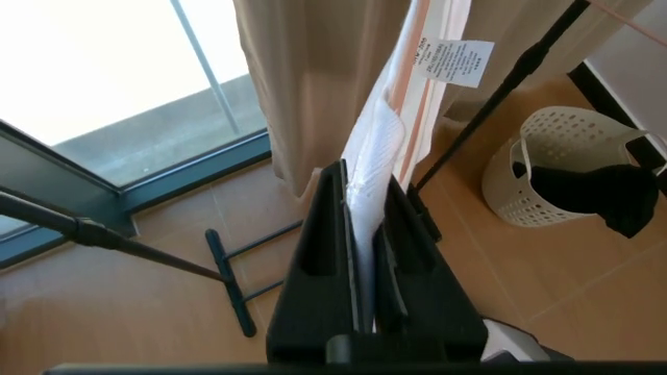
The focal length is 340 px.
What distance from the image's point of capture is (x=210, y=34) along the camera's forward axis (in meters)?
0.822

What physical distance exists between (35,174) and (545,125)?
1.526 m

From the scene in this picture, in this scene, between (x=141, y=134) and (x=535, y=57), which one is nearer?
(x=535, y=57)

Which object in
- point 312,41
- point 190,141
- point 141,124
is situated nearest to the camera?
point 312,41

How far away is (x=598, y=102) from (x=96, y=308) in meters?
2.066

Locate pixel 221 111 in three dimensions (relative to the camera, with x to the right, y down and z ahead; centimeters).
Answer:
(-35.3, -24.2, 112.3)

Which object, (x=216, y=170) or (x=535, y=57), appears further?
(x=216, y=170)

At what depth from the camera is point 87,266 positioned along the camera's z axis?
3.792 feet

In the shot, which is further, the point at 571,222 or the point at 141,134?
the point at 571,222

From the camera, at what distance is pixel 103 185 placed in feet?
3.746

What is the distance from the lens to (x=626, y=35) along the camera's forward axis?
48.91 inches

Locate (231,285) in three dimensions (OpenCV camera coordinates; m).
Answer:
(-0.323, 0.335, 1.135)

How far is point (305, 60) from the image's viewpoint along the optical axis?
26.52 inches

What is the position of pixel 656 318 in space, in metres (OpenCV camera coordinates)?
(1.147, 0.468, 1.182)

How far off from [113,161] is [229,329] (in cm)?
66.5

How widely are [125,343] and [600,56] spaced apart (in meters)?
2.028

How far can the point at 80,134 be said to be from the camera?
3.100 feet

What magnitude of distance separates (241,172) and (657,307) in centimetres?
158.1

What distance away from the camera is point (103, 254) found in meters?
1.175

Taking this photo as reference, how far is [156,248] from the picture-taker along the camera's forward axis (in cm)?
121.2

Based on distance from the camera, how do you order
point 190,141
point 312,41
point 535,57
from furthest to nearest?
1. point 190,141
2. point 312,41
3. point 535,57

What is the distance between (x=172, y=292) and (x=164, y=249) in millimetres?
161

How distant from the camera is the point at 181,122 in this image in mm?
1089
